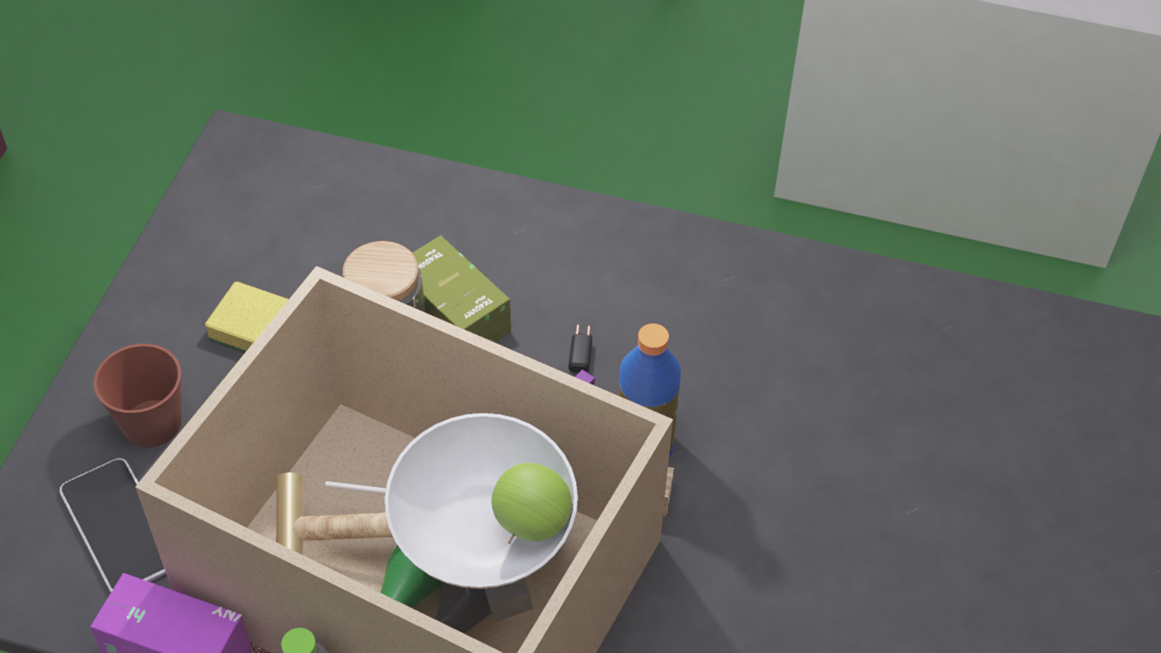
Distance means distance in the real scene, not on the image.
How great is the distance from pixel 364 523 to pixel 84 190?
1.675 m

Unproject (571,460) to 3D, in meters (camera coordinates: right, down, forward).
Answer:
(-0.009, 0.136, 1.703)

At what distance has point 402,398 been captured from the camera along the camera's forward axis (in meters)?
1.779

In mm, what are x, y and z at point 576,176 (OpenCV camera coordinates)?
(-8, -284, 3163)

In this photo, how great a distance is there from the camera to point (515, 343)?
191.6 centimetres

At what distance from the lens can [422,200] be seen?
6.726 ft

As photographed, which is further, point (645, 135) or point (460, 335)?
point (645, 135)

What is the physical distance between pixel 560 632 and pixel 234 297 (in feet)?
2.092

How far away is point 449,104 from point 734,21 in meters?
0.626

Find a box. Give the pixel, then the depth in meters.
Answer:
(462, 292), 1.881 meters

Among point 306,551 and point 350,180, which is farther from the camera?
point 350,180

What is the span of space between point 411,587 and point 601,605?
0.637 ft

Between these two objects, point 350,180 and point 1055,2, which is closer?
point 350,180

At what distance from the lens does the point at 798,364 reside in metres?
1.904

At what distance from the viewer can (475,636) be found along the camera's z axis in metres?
1.680

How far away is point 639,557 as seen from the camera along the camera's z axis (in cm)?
168.8

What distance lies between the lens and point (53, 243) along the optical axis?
303.9 cm

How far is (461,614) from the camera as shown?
164.3 centimetres

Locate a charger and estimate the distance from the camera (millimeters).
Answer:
[580,352], 1886 millimeters
